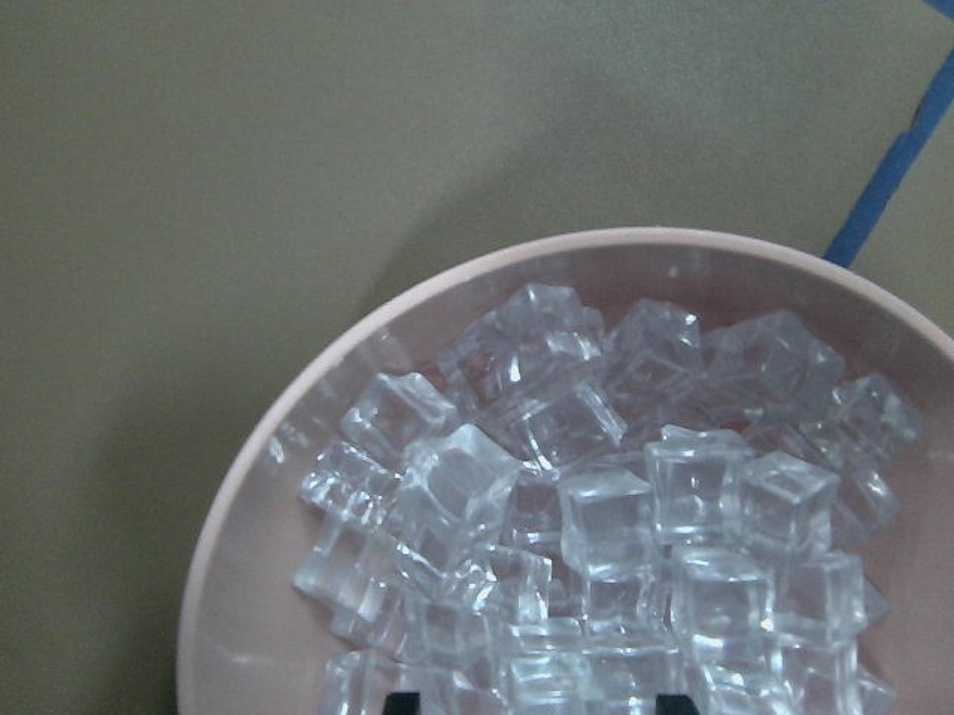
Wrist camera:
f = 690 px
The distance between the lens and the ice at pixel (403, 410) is 0.188 m.
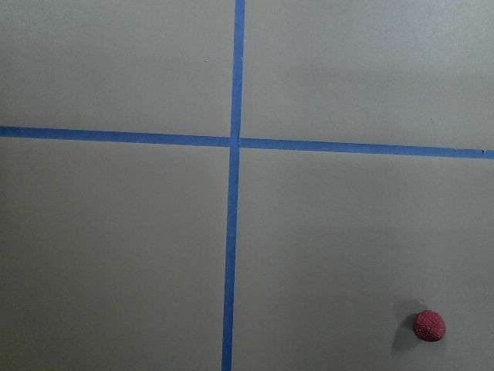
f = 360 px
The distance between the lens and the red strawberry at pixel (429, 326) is 0.353 m.
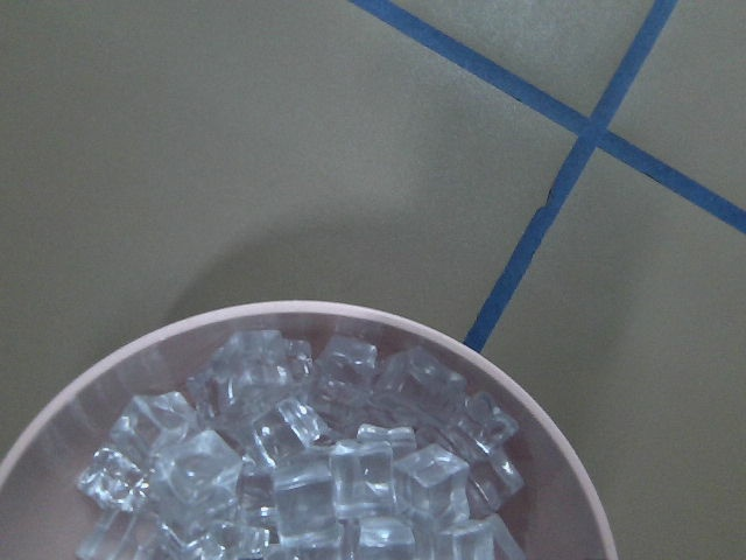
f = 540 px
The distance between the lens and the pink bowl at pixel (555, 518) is 0.192 m.
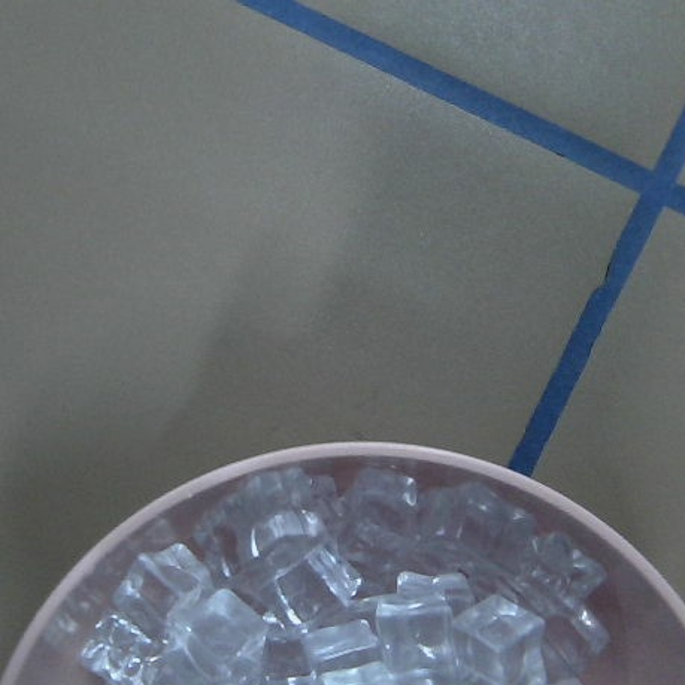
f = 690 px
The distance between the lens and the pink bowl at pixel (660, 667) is 0.197 m.
